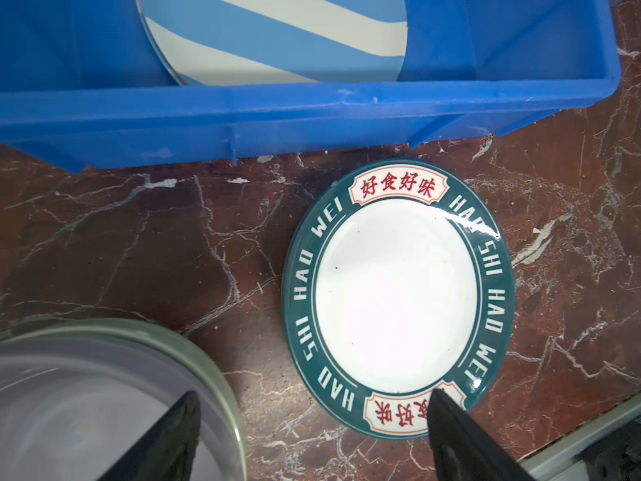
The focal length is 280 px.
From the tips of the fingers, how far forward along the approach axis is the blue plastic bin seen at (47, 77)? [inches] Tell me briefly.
Approx. 4.6 in.

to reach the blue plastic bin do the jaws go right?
No

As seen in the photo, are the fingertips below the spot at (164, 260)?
Yes.

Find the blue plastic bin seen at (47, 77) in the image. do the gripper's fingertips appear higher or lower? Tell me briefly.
In the image, the gripper's fingertips appear lower than the blue plastic bin seen at (47, 77).

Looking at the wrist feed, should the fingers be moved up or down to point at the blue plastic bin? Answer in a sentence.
Move the hand up.

